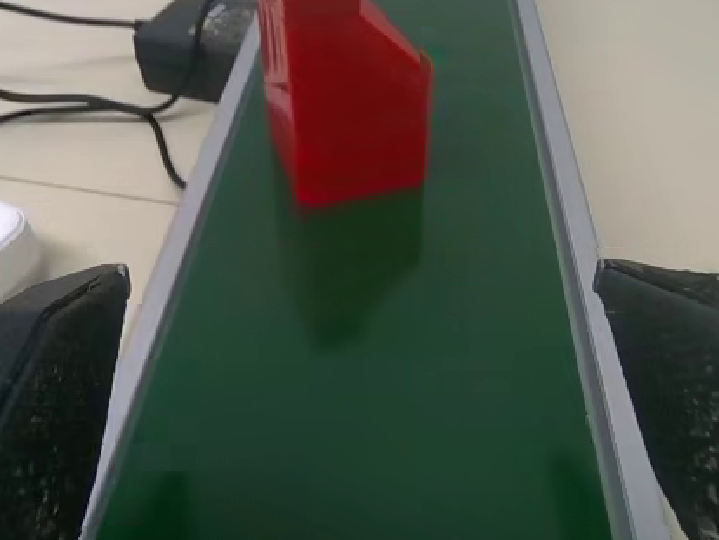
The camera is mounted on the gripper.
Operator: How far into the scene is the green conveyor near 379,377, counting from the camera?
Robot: 132 mm
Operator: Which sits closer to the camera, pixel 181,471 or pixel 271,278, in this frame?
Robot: pixel 181,471
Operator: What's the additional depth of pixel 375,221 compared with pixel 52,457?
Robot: 93 mm
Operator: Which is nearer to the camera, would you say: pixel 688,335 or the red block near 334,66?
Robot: pixel 688,335
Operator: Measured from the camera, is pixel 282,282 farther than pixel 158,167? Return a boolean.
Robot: false
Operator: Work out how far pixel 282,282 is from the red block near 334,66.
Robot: 48 mm
